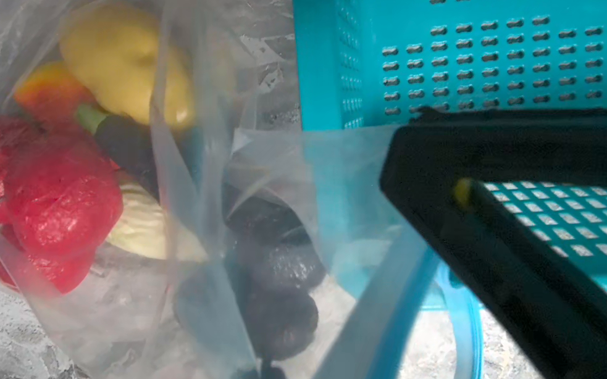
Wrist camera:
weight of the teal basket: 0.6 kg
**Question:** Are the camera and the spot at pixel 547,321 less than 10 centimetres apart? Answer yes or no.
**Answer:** Yes.

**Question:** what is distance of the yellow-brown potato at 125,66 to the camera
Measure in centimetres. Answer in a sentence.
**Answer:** In camera coordinates, the yellow-brown potato at 125,66 has a depth of 23.2 centimetres.

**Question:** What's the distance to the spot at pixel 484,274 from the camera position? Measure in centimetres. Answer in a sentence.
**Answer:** The range from the camera to the spot at pixel 484,274 is 8.3 centimetres.

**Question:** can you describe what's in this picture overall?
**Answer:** a clear plastic bag holding what look like toy or real fruits and veggies, in red, yellow, cream and dark purple, sits on a mottled grey and white surface. a teal basket with rows of holes is on the right. black gripper parts reach in from the right side, in front of the basket.

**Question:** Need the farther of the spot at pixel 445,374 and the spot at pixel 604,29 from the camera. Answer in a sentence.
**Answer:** In this photo, of the spot at pixel 445,374 and the spot at pixel 604,29, the more distant one is the spot at pixel 445,374.

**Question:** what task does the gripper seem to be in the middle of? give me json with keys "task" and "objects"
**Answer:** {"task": "handling a bag of produce next to a basket", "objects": ["clear plastic bag", "fruit and vegetable items", "teal basket"]}

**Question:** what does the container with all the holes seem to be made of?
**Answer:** it looks like it's made of plastic.

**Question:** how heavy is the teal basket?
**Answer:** the teal basket weighs 0.6 kg.

